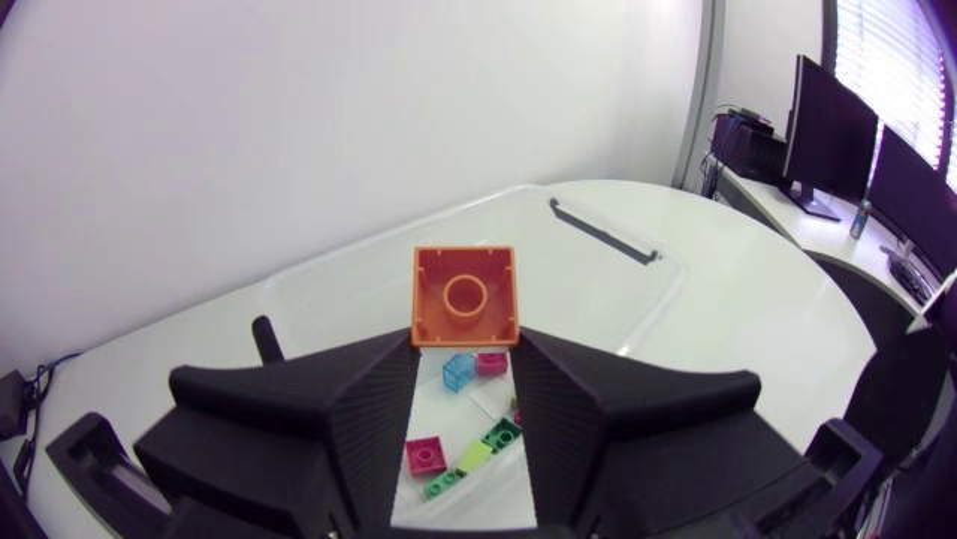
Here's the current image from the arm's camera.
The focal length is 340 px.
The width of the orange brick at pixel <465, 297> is 3 centimeters.
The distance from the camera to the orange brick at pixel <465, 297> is 11 centimeters.
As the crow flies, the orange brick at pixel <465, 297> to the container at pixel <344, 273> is 16 centimeters.
